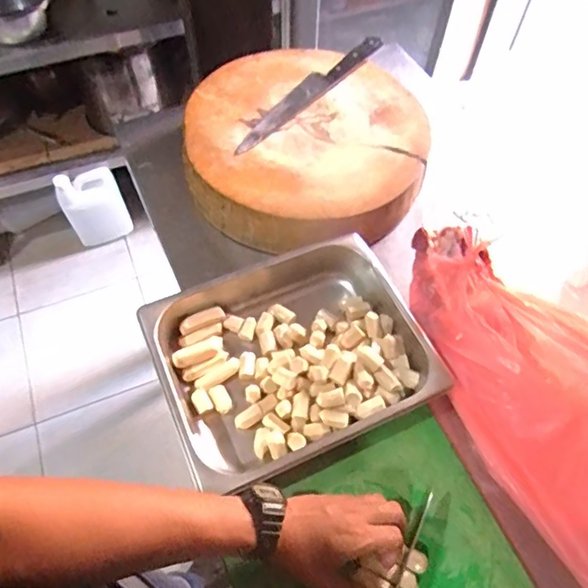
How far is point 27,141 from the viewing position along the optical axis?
1628mm

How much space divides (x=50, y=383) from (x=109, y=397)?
0.638 ft

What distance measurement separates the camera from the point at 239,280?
699 millimetres

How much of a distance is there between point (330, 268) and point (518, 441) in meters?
0.322

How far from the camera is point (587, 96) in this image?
213.8cm

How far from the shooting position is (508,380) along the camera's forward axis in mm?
609

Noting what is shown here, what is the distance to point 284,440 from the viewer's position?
0.620m

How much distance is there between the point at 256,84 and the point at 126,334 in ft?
3.408

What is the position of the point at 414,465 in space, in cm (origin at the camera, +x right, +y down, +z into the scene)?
(14.4, 20.5, 61.7)

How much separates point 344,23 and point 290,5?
25.8cm

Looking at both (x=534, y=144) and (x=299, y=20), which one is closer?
(x=299, y=20)

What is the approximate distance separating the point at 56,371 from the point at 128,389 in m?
0.242

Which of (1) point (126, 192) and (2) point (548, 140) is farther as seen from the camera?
(2) point (548, 140)

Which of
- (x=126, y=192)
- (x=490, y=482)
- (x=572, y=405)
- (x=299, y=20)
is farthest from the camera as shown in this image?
(x=126, y=192)

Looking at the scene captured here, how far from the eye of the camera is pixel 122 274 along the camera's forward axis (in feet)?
5.763

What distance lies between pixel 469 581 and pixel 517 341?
27.4 centimetres

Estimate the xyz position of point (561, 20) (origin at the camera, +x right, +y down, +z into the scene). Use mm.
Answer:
(1054, -1079, 2033)

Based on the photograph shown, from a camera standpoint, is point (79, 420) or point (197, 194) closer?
point (197, 194)

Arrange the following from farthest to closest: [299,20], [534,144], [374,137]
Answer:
[534,144] > [299,20] > [374,137]

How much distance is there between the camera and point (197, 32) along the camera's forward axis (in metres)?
0.893

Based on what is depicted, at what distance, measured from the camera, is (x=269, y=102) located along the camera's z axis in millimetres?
838

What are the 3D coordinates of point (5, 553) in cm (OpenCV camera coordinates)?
(-20.9, 18.9, 37.5)

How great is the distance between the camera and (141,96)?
160.4 cm
